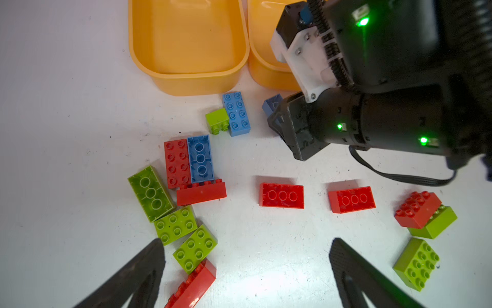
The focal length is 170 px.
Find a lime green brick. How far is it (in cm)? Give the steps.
Pixel: (146, 182)
Endpoints: (140, 171), (163, 215)
Span in the image = sqrt((163 - 140)**2 + (215 - 171)**2) = 50 px
Real span ~ 6.5 cm
Distance = focal length * real span / span in the image = 170 * 6.5 / 50 = 22.1 cm
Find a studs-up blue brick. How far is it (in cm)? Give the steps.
Pixel: (239, 127)
Endpoints: (231, 92), (241, 134)
Span in the image = sqrt((241 - 231)**2 + (134 - 92)**2) = 43 px
Real span ~ 6.8 cm
Distance = focal length * real span / span in the image = 170 * 6.8 / 43 = 26.9 cm
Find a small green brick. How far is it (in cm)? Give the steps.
Pixel: (198, 245)
Endpoints: (186, 240), (204, 257)
Span in the image = sqrt((204 - 186)**2 + (257 - 240)**2) = 25 px
Real span ~ 3.1 cm
Distance = focal length * real span / span in the image = 170 * 3.1 / 25 = 21.1 cm
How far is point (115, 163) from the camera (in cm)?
25.2
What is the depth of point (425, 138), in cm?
11.5
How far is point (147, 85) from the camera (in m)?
0.287
